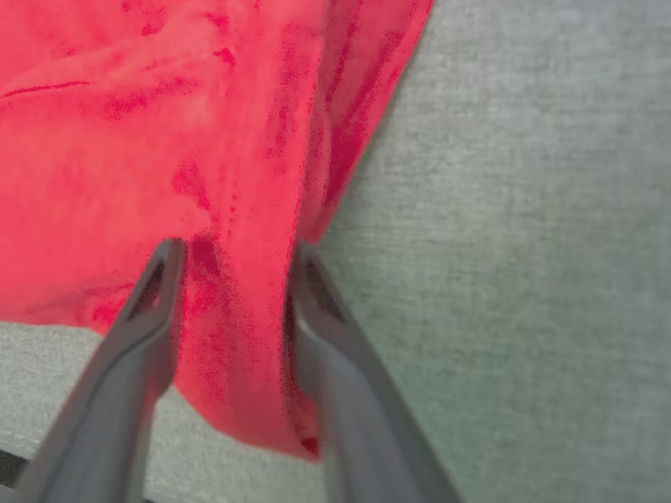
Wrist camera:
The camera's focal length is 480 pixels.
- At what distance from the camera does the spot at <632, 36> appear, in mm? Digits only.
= 109
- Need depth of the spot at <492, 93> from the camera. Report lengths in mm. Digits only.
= 113
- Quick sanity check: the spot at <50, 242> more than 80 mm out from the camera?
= yes
